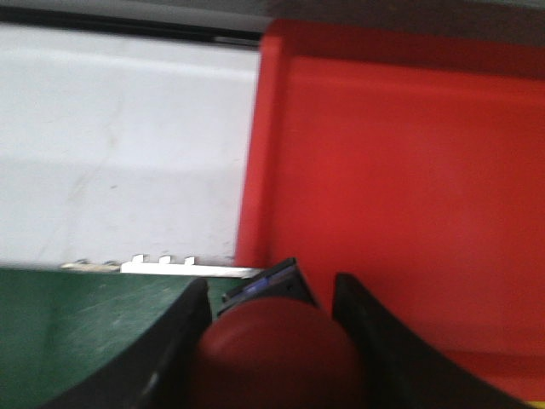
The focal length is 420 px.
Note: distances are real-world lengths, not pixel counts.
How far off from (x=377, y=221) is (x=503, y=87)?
154mm

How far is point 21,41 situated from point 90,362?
24.0 centimetres

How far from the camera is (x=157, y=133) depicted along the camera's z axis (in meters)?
0.312

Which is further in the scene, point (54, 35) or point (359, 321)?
point (54, 35)

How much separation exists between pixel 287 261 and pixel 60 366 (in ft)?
0.628

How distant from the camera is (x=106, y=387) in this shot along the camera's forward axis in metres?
0.067

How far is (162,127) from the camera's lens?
313mm

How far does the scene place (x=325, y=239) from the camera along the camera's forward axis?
304mm

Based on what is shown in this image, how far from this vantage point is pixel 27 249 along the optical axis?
0.286 meters

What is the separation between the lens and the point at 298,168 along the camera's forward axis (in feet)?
1.032

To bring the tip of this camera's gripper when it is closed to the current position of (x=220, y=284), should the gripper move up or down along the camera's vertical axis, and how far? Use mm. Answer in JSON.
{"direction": "down", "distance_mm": 24}

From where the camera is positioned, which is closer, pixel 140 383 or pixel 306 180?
pixel 140 383

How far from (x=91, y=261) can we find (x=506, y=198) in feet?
1.005

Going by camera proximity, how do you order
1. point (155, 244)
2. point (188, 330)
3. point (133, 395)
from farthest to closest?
point (155, 244)
point (188, 330)
point (133, 395)

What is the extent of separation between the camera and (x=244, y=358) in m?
0.082

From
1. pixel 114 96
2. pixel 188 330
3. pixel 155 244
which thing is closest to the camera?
pixel 188 330

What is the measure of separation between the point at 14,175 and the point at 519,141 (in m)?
0.378

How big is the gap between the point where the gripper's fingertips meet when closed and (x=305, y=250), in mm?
186

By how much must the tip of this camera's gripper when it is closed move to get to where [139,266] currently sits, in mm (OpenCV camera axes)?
(-91, 16, 167)

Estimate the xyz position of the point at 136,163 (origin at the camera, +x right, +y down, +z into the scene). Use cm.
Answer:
(-9.7, -2.3, 30.6)

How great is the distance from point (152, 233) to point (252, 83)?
0.136 meters

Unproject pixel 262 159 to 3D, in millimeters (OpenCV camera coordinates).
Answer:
(-5, -23, 281)

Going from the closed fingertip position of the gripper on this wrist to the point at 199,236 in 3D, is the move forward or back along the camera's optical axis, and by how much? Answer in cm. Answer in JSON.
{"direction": "forward", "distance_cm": 18.0}

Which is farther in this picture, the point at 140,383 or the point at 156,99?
the point at 156,99

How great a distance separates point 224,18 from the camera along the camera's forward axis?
30.4 centimetres

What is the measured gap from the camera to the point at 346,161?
31.9 cm

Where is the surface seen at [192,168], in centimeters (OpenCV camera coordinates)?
(-5.7, -1.9, 30.8)
